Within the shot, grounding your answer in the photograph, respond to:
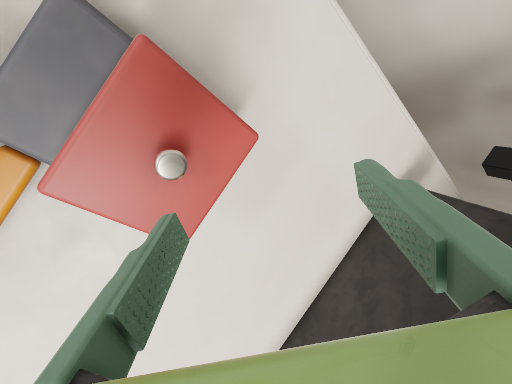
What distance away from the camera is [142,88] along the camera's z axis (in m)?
0.20

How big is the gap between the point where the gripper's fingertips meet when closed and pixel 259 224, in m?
0.27

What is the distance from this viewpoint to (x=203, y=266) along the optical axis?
1.299ft

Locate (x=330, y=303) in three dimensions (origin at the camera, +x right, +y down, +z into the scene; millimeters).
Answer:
(148, 221, 497)

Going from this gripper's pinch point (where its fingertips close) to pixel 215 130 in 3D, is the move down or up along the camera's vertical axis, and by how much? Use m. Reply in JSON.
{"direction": "up", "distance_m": 0.067}

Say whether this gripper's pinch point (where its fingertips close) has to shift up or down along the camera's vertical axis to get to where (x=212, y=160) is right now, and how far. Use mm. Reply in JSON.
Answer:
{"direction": "up", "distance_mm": 39}

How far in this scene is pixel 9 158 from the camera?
0.819 ft

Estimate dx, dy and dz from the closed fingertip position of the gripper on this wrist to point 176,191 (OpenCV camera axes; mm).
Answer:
(-83, -8, 100)

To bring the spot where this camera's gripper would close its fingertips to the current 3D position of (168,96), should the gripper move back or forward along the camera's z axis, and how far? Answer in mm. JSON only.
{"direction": "forward", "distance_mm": 67}

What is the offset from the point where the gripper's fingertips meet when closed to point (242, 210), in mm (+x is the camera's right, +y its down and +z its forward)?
(-27, 22, 248)

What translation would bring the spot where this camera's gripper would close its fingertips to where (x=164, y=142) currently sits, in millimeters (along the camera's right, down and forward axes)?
(-87, -52, 79)

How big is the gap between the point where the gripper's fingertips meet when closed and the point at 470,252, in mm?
96

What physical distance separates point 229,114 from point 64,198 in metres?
0.16

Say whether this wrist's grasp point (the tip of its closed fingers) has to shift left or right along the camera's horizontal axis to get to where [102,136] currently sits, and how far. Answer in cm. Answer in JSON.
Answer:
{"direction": "left", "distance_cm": 12.8}

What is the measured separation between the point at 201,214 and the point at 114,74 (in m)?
0.15

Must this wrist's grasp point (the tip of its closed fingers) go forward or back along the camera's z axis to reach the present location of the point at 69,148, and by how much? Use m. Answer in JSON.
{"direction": "forward", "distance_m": 0.047}

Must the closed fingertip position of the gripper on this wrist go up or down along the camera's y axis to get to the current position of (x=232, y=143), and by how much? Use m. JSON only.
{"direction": "up", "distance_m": 0.057}

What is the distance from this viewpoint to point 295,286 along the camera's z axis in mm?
496

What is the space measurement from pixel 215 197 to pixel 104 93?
0.13 meters

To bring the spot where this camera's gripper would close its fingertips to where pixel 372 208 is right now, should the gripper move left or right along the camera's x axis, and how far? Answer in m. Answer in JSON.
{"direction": "right", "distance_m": 0.051}
